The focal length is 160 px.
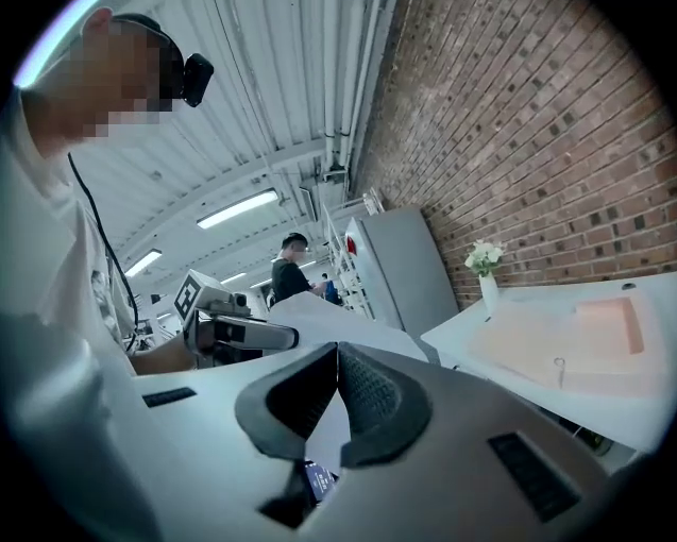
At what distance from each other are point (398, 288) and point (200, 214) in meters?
3.219

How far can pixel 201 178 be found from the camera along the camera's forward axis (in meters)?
1.576

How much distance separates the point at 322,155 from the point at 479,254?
218.0 cm

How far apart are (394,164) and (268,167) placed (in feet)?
4.928

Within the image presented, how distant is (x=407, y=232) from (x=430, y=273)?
0.359 metres

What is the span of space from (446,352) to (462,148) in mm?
1049

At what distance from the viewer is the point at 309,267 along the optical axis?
3.549 meters

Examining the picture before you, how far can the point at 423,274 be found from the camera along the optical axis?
1099 millimetres

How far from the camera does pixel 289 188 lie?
2628 millimetres

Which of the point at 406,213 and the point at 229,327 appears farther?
the point at 406,213

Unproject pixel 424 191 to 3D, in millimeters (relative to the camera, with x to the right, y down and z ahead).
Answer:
(688, -628, 1104)

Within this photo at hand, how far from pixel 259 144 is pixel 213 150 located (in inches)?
22.82

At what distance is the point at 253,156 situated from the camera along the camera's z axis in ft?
5.539

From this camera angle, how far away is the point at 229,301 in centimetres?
21.1

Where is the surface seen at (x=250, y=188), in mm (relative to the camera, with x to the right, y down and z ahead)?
(-1438, -1335, 2231)

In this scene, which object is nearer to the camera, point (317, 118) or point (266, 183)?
point (317, 118)

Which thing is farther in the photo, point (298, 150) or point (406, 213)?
point (298, 150)

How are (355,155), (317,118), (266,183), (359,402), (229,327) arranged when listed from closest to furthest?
1. (359,402)
2. (229,327)
3. (317,118)
4. (355,155)
5. (266,183)

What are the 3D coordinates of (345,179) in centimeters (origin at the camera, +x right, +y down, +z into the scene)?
(12.0, -146.7, 233.2)

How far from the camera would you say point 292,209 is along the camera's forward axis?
340.5 centimetres

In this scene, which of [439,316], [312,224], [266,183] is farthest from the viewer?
[312,224]

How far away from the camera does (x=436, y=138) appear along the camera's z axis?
75.0cm

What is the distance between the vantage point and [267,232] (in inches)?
141.50
